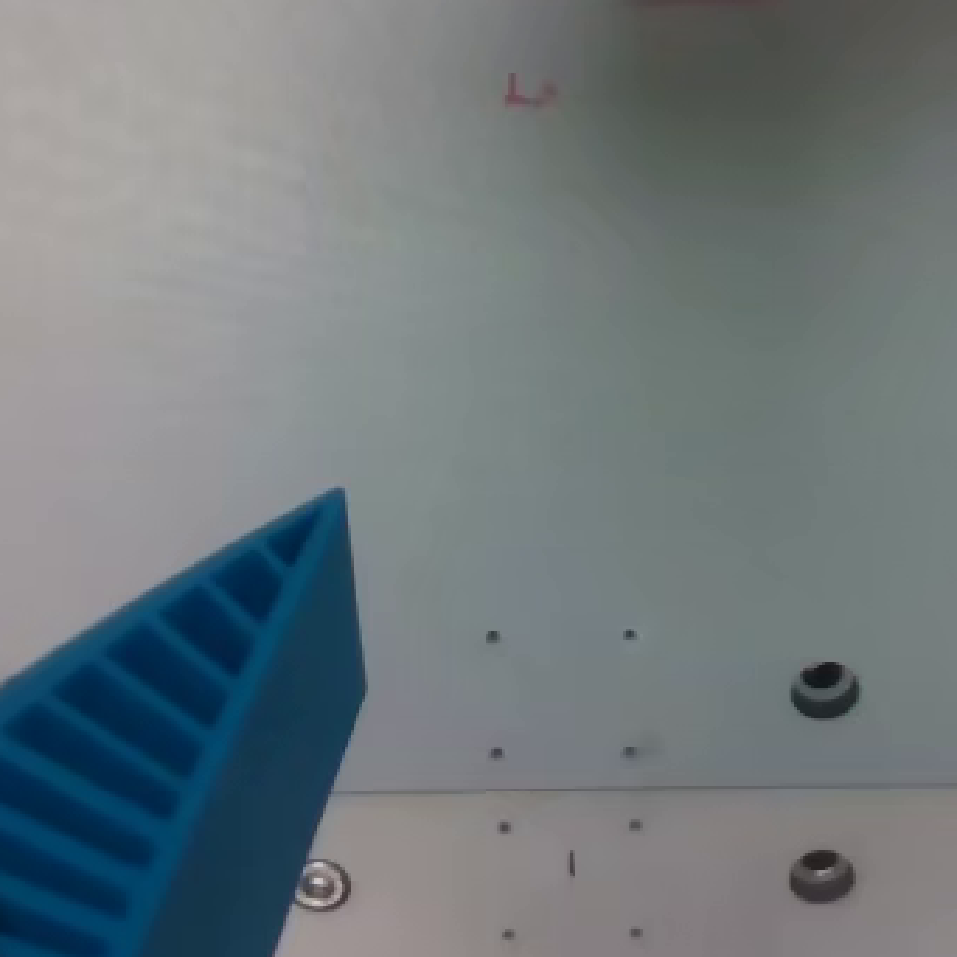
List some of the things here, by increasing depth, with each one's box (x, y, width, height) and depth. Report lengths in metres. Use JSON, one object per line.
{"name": "black rubber grommet", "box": [791, 662, 71, 59], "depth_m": 0.464}
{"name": "silver metal screw", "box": [295, 859, 56, 53], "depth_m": 0.482}
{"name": "black rubber grommet", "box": [789, 850, 67, 54], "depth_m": 0.485}

